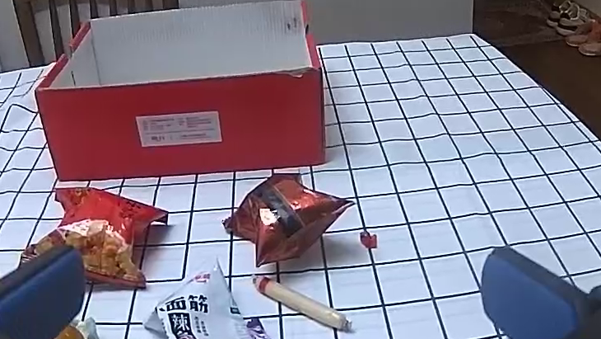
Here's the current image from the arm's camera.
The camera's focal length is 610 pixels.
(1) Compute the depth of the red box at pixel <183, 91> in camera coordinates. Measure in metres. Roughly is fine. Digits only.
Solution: 0.56
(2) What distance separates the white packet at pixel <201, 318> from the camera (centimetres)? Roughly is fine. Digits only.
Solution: 39
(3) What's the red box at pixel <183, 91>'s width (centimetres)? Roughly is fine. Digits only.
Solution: 28
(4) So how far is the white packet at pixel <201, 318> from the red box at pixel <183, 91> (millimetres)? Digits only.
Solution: 235
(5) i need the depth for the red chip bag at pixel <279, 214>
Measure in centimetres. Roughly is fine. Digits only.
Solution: 46
